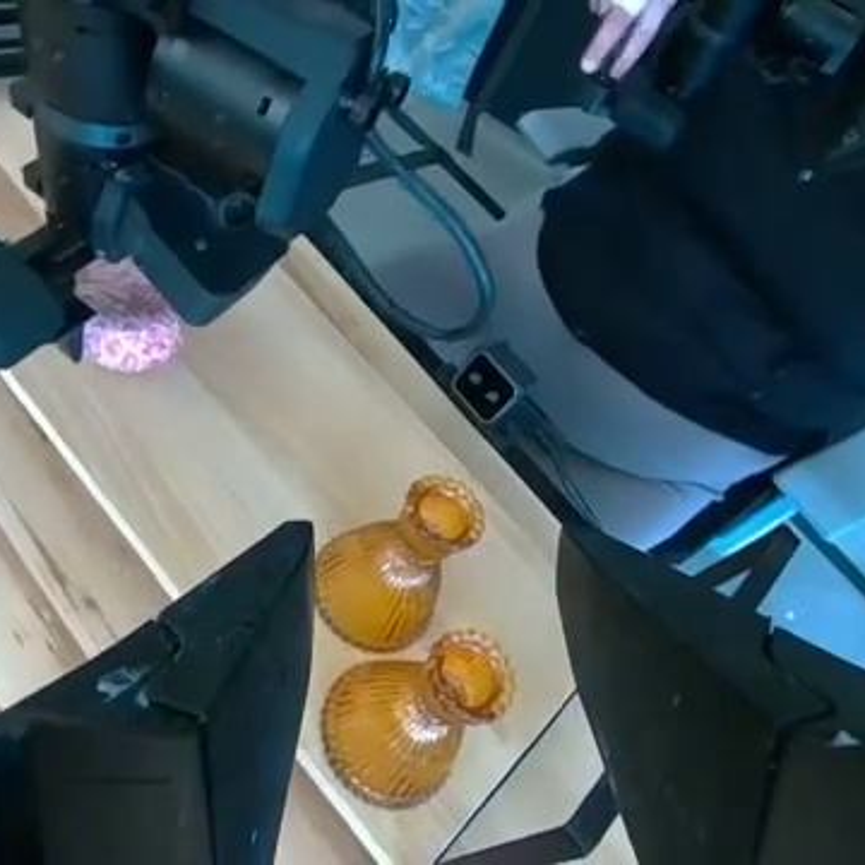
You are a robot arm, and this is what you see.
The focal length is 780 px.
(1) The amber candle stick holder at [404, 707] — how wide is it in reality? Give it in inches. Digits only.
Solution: 2.4
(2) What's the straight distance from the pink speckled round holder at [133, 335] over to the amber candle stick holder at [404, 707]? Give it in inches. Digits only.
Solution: 9.0
